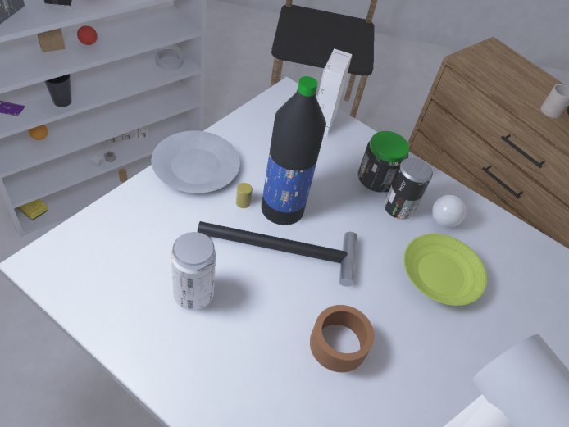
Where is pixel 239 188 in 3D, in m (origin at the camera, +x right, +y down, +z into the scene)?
(-0.087, -0.049, 1.034)

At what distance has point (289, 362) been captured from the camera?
86.7cm

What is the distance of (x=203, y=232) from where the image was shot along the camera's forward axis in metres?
0.99

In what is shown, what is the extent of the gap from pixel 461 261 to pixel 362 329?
0.29 meters

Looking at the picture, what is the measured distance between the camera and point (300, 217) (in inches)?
41.60

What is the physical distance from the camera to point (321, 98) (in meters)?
1.16

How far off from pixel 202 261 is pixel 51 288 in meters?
0.29

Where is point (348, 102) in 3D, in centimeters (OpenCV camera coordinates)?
(33.9, -59.4, 283.1)

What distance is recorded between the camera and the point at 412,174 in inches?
39.86

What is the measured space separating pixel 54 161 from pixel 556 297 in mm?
1791

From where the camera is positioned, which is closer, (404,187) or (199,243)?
(199,243)

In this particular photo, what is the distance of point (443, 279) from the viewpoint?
1.01 meters

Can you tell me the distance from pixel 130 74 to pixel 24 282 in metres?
1.23

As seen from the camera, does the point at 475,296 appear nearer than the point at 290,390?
No

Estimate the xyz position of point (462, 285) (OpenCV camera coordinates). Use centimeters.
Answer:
(34.1, 13.8, 100.8)

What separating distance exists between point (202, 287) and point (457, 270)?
19.72 inches

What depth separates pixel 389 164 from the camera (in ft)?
3.52

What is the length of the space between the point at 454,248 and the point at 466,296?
0.11m

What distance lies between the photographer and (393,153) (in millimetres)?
1067

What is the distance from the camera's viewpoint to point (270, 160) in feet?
3.11
